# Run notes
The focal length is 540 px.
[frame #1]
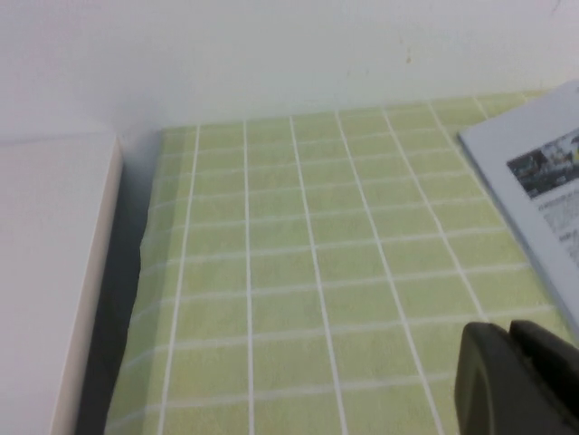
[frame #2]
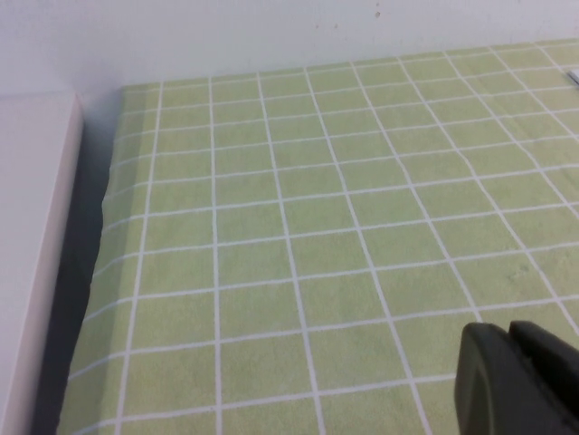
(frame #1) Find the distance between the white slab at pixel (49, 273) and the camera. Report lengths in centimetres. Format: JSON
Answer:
{"estimate_cm": 43.8}
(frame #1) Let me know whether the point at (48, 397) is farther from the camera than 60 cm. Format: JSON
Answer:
{"estimate": false}
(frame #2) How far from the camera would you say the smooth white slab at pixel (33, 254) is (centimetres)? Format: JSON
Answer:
{"estimate_cm": 40.1}
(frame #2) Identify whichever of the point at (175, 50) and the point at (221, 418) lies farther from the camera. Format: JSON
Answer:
{"estimate": "point at (175, 50)"}
